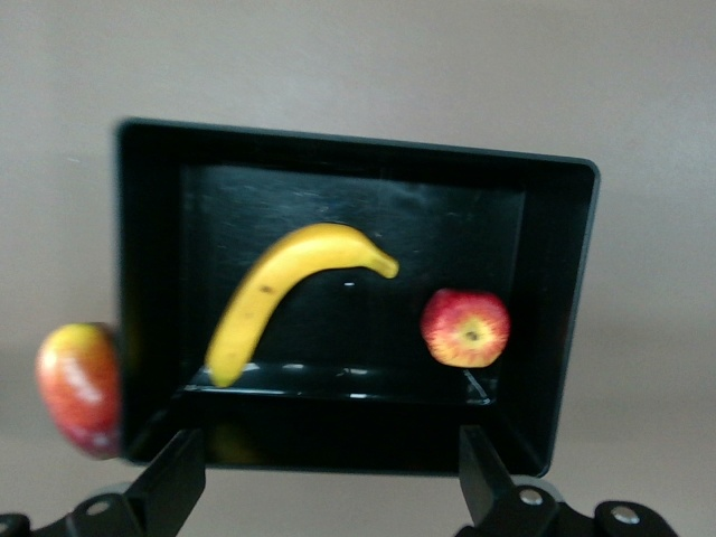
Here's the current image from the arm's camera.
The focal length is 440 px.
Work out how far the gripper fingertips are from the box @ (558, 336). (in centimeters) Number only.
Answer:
22.7
